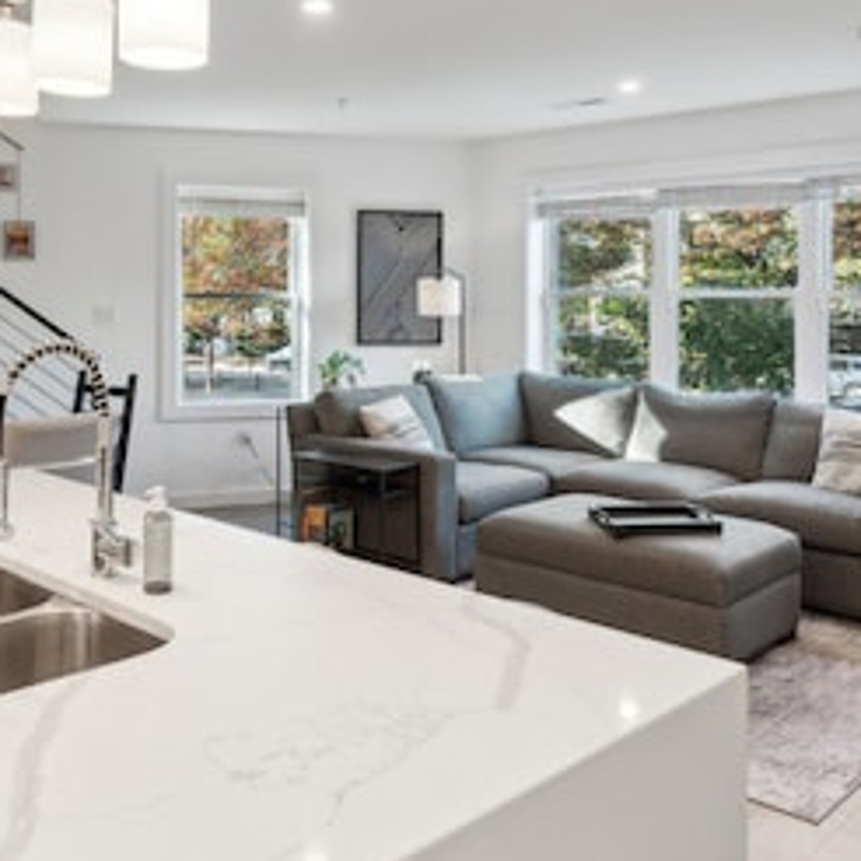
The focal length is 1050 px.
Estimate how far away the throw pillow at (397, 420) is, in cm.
532.8
